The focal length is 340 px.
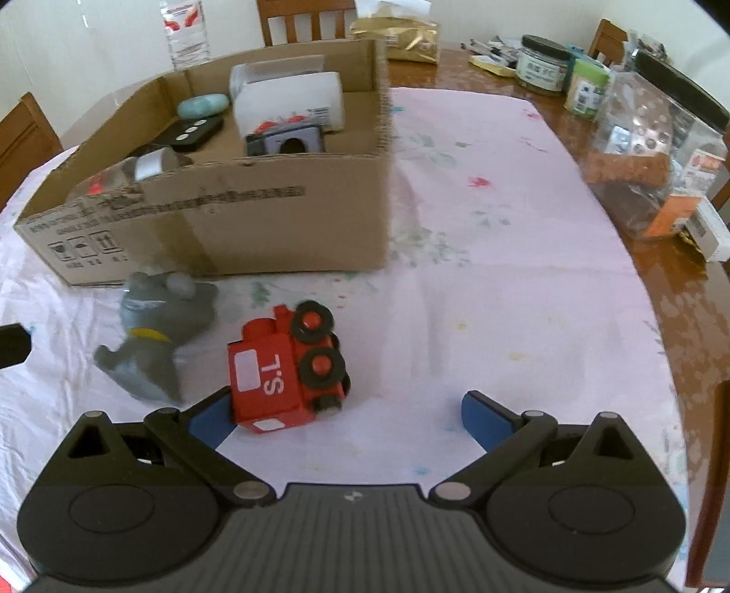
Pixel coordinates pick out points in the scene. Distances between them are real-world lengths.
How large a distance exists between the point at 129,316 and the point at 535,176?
0.302 m

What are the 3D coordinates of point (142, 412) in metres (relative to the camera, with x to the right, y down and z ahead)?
(-0.119, 0.061, 0.146)

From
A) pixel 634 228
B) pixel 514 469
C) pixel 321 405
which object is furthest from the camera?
pixel 634 228

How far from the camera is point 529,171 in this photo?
0.251 m

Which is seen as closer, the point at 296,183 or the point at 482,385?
the point at 296,183

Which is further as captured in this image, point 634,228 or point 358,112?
point 358,112

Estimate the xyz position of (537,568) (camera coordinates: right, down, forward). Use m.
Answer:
(0.025, 0.038, 0.032)

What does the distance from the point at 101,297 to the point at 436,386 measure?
8.91 inches

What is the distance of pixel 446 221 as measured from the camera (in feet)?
0.705

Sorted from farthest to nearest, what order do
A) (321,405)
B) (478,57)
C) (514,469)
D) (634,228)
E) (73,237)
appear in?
(478,57)
(634,228)
(73,237)
(321,405)
(514,469)

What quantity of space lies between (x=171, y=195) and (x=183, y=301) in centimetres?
5.2

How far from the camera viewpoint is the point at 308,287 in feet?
0.613

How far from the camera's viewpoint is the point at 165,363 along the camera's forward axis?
0.133m

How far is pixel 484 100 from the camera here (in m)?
0.328

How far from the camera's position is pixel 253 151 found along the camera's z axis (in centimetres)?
19.0

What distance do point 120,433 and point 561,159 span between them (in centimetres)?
36.2

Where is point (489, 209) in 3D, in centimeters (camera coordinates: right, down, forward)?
(8.7, -6.1, 22.2)

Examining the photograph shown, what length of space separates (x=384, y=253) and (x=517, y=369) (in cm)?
9.1

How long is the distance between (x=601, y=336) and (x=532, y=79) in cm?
38.0

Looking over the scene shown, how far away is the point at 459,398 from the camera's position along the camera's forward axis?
15.1cm

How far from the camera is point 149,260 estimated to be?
17.1 cm

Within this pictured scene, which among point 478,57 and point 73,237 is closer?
point 73,237

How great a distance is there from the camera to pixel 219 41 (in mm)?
919
